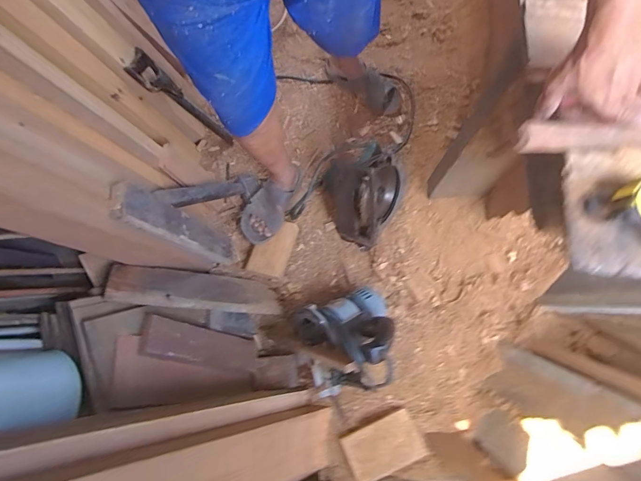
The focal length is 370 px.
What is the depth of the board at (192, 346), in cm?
84.5
